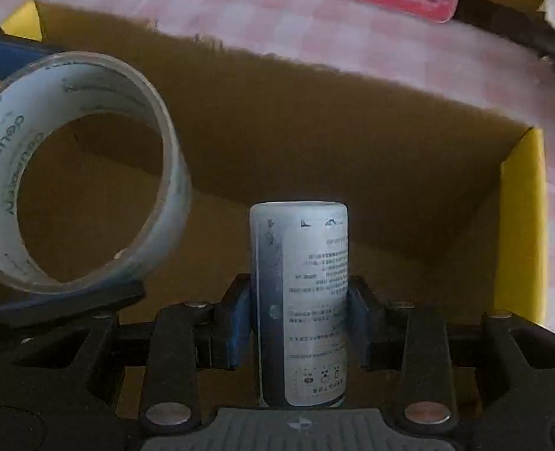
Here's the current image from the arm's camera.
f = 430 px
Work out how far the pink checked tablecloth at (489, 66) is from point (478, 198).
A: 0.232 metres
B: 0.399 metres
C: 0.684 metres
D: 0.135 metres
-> A: 0.232 metres
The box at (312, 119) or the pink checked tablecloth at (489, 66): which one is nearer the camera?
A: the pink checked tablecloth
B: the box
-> B: the box
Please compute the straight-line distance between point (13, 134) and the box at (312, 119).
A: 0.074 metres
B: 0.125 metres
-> B: 0.125 metres
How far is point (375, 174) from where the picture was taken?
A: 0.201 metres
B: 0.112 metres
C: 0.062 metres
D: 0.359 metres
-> A: 0.201 metres
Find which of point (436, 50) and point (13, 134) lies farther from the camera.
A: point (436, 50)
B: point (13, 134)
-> A: point (436, 50)
